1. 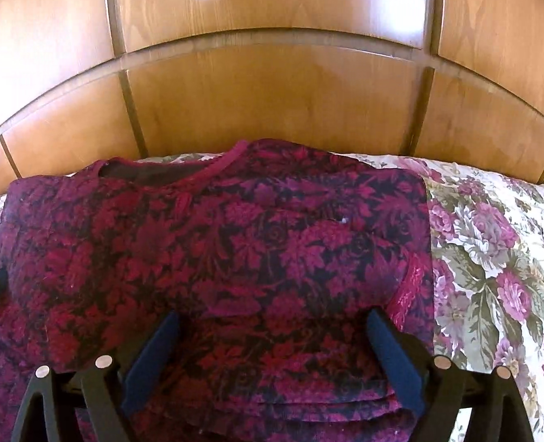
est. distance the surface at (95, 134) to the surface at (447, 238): 51 centimetres.
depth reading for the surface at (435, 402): 4 centimetres.
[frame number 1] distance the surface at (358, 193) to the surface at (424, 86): 26 centimetres.
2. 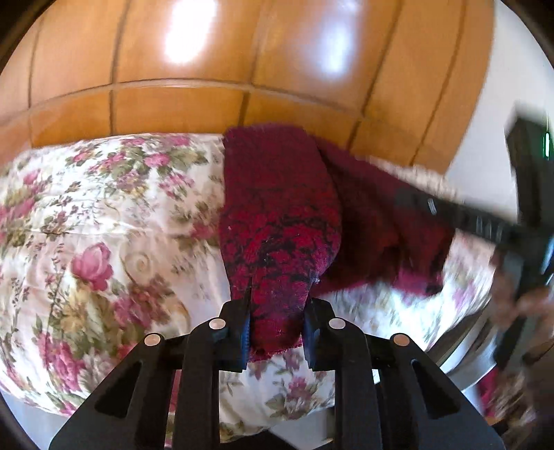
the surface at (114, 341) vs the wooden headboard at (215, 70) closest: The surface at (114, 341).
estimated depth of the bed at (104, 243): 19 centimetres.
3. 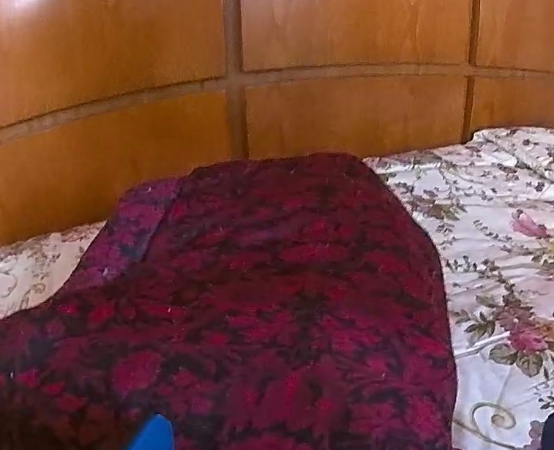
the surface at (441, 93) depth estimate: 72 centimetres.
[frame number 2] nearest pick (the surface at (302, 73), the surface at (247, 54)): The surface at (247, 54).
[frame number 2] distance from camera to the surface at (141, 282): 18 centimetres.
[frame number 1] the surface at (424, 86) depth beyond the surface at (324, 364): 17 centimetres.
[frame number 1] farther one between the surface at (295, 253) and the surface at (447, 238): The surface at (447, 238).
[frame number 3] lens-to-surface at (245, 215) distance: 25 centimetres.
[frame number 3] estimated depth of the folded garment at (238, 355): 14 centimetres.
